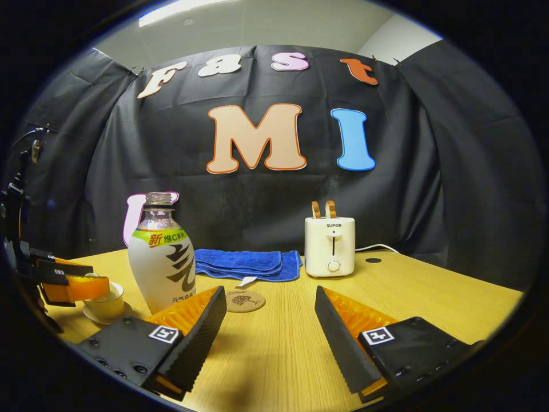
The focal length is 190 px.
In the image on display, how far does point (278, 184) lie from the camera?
2.340ft

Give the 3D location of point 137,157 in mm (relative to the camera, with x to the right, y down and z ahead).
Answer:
(-734, -300, 736)

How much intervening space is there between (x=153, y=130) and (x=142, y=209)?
1.534 ft

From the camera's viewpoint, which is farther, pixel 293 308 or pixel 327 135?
pixel 327 135

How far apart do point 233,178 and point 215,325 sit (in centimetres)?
65.6

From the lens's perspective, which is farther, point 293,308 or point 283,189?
point 283,189

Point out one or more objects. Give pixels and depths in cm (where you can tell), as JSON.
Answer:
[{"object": "coaster", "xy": [245, 301], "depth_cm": 32.4}, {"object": "teacup", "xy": [106, 302]}, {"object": "folded blue towel", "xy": [245, 263], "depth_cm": 51.7}, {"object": "white toaster", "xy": [330, 245], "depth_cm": 45.5}, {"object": "water bottle", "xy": [162, 258]}]

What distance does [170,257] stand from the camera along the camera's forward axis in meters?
0.14

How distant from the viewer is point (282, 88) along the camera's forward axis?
68.6 cm

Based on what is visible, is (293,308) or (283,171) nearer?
(293,308)

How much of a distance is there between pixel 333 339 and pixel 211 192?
0.72 metres

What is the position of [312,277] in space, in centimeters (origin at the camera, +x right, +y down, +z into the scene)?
(10.6, 22.7, 46.2)

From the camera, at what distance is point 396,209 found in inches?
28.75

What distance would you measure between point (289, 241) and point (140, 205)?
2.432 ft

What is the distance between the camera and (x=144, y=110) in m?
0.71

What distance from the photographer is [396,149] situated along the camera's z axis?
70.9cm

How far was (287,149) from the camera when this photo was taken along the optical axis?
69.6 cm

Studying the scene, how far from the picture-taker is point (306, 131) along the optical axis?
2.280 feet
